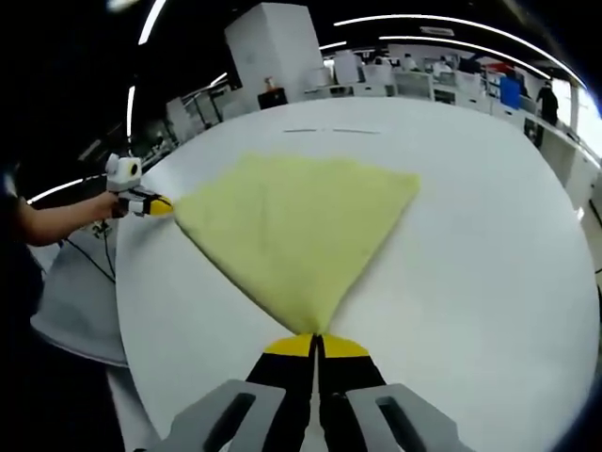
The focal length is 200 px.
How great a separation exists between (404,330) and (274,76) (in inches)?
124.28

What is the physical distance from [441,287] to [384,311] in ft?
0.160

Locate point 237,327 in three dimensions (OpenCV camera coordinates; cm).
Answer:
(-5.9, 6.7, 14.0)

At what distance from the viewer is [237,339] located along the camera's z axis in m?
0.133

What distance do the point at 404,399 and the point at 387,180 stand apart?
226 mm

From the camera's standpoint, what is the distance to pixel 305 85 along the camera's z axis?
2.276 m

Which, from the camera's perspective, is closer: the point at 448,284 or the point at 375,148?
the point at 448,284

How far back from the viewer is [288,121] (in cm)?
61.2

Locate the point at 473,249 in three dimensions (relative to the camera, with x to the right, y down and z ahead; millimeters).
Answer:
(143, 6, 135)

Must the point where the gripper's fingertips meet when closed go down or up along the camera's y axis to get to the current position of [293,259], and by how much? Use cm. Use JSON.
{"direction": "up", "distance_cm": 4.1}

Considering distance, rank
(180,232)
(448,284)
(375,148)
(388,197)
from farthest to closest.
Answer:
(375,148), (180,232), (388,197), (448,284)

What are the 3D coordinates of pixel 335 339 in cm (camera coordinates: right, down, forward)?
(1.2, 5.2, 9.7)

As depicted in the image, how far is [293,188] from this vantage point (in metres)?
0.248

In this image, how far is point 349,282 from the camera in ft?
0.470

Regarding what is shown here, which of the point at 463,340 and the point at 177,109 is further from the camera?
the point at 177,109

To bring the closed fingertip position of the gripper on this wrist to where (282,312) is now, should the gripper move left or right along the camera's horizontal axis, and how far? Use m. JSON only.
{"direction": "left", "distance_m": 0.033}

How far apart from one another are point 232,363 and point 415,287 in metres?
0.146

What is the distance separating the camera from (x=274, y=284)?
0.508ft

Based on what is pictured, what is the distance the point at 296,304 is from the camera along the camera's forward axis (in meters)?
0.138

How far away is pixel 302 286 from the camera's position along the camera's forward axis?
5.79 inches

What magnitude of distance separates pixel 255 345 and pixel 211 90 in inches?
240.59

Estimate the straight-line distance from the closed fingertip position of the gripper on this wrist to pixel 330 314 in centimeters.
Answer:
0.7

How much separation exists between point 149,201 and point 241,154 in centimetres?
26.1

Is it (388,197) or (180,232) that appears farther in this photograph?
(180,232)

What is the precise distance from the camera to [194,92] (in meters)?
3.541

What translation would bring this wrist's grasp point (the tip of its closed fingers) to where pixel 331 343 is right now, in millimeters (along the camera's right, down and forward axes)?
(-2, -4, -35)

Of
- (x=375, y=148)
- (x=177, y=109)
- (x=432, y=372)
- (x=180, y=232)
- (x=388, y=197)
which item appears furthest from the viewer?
(x=177, y=109)
